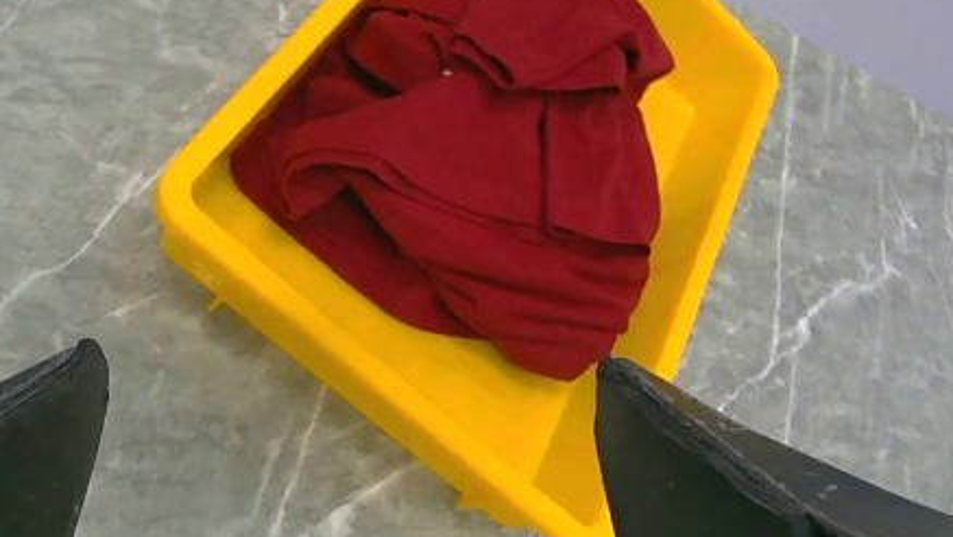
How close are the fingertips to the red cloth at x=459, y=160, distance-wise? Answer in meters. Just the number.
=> 0.263
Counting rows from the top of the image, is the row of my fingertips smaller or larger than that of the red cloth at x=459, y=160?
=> larger
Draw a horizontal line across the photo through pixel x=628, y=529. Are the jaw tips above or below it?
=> above
